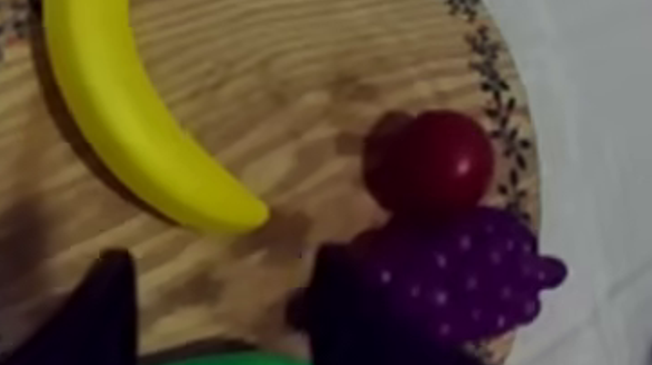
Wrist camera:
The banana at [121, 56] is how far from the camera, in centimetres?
24.6 cm.
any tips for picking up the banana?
grip across its narrow width
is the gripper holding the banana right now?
No, the banana is lying on the wooden surface away from the gripper fingers.
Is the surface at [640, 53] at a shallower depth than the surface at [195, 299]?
No.
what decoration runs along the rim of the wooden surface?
It has a dark leafy vine pattern along the edge.
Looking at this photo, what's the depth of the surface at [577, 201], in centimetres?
42.3 cm.
